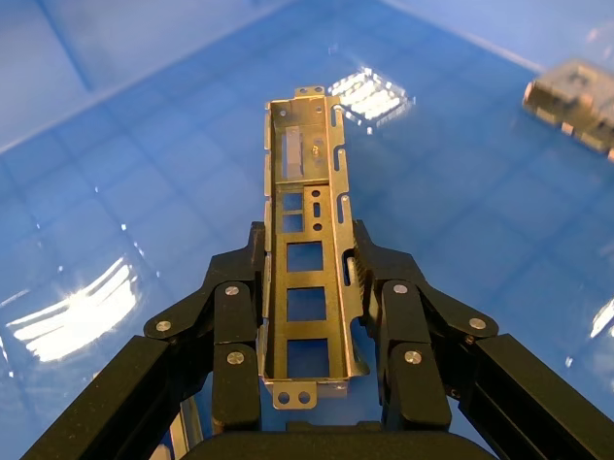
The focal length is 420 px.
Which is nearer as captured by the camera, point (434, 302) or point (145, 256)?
point (434, 302)

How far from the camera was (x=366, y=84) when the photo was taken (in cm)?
24.5

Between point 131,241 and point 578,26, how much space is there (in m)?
0.241

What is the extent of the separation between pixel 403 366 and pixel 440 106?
0.176 m

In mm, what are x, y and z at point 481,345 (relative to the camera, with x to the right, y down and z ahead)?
(41, 27, 102)

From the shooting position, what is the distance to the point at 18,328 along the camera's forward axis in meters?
0.171

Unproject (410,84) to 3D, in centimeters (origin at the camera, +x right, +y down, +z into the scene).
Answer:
(5.8, -8.2, 24.3)

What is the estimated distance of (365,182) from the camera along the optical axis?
0.206 m

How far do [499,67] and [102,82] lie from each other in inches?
9.12

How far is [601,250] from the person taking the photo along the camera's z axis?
179 mm

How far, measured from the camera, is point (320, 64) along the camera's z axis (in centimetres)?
25.7

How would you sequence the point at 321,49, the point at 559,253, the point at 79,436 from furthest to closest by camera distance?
the point at 321,49 → the point at 559,253 → the point at 79,436

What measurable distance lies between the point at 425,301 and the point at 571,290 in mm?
85

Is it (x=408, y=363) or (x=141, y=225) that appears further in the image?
(x=141, y=225)

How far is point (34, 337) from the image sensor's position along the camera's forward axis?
0.553ft

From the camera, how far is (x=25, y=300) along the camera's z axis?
0.585ft

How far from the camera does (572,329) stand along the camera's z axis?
16.2 centimetres

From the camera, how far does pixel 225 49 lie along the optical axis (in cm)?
27.0

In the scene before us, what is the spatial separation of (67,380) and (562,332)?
0.623ft

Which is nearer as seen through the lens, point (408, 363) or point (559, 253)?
point (408, 363)

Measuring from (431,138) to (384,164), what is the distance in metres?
0.030

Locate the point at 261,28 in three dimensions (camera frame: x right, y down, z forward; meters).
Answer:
(-0.031, -0.135, 0.282)

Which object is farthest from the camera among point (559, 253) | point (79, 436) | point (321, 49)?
point (321, 49)
